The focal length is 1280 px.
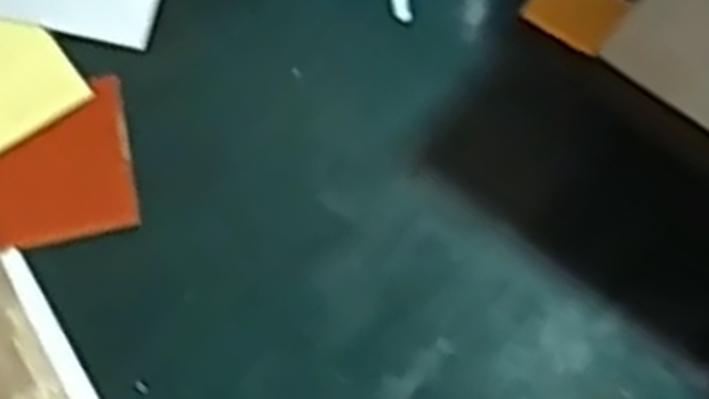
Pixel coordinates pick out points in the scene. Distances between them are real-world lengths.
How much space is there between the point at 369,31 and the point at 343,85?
21 millimetres

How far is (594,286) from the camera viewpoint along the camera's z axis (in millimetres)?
370

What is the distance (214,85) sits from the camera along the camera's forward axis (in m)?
0.394

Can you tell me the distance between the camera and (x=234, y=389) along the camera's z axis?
356mm

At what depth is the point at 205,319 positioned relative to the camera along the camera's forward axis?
364 millimetres

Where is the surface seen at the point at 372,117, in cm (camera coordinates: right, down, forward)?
(0.5, -2.5, 39.3)

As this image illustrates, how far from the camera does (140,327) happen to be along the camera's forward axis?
0.363m

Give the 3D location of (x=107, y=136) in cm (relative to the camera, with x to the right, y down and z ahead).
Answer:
(-7.4, -1.9, 38.3)

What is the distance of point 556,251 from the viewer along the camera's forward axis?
1.229 feet

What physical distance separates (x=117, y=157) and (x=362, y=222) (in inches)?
2.97

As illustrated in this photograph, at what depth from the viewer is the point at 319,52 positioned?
15.80 inches

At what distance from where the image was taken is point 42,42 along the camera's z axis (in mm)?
395

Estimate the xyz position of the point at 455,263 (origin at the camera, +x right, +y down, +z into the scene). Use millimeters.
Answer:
(28, 18, 372)

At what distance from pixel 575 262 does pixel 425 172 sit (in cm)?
5.0

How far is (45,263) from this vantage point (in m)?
0.370

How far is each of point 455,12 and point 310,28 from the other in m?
0.046
